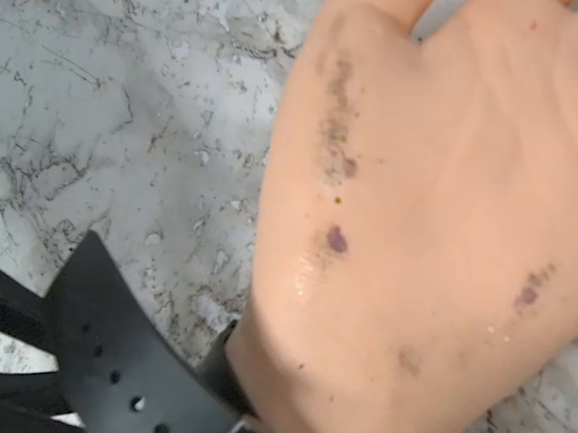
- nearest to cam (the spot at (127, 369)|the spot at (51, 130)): the spot at (127, 369)
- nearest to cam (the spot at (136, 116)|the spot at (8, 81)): the spot at (136, 116)
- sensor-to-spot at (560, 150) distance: 9.8 cm
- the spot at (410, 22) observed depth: 11.6 cm
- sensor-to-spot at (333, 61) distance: 10.8 cm
